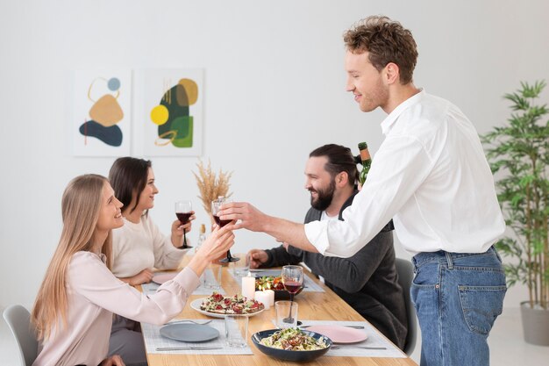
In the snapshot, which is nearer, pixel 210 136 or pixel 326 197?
pixel 326 197

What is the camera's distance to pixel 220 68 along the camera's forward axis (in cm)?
562

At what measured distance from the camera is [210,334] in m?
2.23

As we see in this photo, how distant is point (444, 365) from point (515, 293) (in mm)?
4261

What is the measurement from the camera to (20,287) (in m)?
5.54

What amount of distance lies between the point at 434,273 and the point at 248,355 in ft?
2.04

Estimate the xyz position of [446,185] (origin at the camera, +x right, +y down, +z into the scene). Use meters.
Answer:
(0.53, 0.01, 2.07)

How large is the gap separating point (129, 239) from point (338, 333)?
1.44 m

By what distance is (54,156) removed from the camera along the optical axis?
18.1ft

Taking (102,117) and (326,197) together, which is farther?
(102,117)

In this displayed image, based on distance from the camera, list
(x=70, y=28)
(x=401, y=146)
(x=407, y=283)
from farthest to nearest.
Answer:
(x=70, y=28), (x=407, y=283), (x=401, y=146)

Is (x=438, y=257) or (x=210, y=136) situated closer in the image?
(x=438, y=257)

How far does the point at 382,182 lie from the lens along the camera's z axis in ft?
6.72

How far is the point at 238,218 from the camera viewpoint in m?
2.31

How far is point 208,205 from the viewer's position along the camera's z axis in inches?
142

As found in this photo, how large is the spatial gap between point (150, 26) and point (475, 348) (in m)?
4.24

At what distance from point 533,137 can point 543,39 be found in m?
1.32

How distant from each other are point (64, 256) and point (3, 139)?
349 centimetres

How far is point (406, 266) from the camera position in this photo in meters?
3.41

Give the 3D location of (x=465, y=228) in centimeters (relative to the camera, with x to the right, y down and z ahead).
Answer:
(58, 14, 207)

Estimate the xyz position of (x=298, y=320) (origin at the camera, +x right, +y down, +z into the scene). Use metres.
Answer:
(0.09, 0.50, 2.46)

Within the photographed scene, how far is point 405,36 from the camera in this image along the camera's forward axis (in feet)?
7.33

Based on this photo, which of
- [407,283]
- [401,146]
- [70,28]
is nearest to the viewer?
[401,146]
